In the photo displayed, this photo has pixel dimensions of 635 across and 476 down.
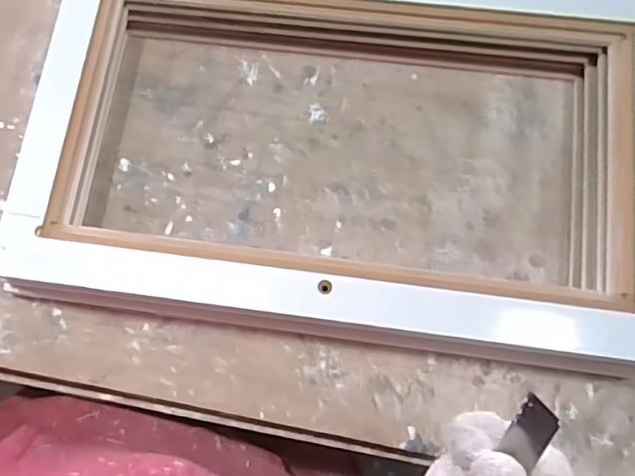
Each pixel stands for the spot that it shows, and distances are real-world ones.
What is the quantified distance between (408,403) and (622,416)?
0.447 ft

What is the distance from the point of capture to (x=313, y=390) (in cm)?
39.0

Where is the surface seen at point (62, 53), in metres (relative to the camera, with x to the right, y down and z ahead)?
(-0.178, -0.129, 0.404)

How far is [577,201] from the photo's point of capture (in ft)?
1.37

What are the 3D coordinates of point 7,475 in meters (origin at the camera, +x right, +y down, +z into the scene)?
(-0.187, 0.143, 0.339)

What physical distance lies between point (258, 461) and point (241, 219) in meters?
0.18

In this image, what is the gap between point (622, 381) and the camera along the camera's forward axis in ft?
1.28

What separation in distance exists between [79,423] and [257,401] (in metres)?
0.13

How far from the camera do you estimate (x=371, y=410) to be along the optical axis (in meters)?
0.39

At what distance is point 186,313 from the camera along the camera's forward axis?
0.41m

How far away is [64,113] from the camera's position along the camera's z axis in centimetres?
39.2

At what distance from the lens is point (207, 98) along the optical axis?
0.45 m

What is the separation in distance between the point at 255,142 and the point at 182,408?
199mm

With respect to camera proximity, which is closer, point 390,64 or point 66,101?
point 66,101

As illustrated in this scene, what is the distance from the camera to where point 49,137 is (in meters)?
0.39

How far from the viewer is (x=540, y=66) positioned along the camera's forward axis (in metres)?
0.46

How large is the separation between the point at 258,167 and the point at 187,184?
0.05 m

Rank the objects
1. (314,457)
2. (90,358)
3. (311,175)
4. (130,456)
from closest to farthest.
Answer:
(130,456)
(90,358)
(311,175)
(314,457)

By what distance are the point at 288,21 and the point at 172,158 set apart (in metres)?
0.14

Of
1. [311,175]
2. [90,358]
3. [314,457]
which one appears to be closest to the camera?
[90,358]

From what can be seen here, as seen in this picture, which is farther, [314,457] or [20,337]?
[314,457]

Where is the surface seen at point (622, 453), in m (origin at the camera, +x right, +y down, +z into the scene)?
(0.192, 0.137, 0.382)
